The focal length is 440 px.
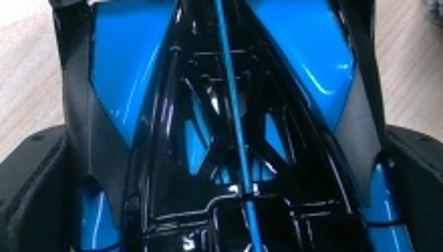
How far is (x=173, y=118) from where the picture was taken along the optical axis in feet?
0.261

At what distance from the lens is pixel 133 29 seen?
8.4 cm

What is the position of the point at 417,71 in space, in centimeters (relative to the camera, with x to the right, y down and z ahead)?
(5.5, -1.5, 12.8)

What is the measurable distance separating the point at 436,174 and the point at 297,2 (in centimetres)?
4.0

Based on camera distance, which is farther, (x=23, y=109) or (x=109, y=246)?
(x=23, y=109)

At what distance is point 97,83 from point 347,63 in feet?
0.155

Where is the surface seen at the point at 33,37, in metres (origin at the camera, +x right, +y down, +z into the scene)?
(-0.054, -0.026, 0.121)

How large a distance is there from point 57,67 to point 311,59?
7.1 centimetres

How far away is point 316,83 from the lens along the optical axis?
8.3 cm

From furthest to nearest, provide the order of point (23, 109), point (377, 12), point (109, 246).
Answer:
point (377, 12) → point (23, 109) → point (109, 246)

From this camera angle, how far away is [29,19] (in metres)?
0.124

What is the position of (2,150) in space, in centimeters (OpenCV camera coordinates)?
(-5.6, 0.6, 10.7)

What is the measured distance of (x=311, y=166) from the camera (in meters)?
0.079

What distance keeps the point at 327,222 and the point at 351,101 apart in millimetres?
23

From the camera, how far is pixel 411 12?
0.448 ft

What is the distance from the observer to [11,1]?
0.413 ft

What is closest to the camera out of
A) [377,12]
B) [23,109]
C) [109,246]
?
[109,246]

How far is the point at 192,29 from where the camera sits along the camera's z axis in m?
0.084

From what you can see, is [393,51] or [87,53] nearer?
[87,53]

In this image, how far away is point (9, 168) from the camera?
0.231 ft

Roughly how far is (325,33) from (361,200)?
1.26 inches

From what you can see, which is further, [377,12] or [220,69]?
[377,12]
